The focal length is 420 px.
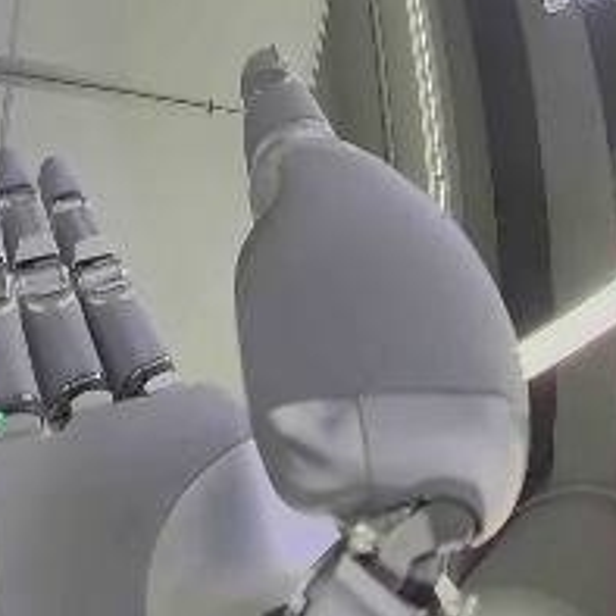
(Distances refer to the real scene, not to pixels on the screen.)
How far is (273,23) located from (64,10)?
1.853 feet

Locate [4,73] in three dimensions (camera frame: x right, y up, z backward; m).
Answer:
(-0.639, 0.371, -0.666)

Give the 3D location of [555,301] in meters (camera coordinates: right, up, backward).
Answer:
(1.186, -0.046, -1.940)

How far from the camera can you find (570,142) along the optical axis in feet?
5.491

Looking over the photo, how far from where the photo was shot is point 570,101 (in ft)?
5.300

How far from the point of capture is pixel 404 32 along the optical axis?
6.039 ft

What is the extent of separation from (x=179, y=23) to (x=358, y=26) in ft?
4.296

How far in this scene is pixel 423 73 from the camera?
1.835 meters

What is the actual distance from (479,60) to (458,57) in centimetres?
12.5

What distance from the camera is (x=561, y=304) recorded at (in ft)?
6.262

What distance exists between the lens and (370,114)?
79.29 inches

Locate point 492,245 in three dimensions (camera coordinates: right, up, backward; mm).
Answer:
(922, 199, -2060)

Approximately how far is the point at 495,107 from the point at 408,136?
453mm

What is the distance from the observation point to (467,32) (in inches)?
74.19

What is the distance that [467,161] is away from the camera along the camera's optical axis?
1.923 metres

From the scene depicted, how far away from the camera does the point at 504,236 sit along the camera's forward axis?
2032 millimetres
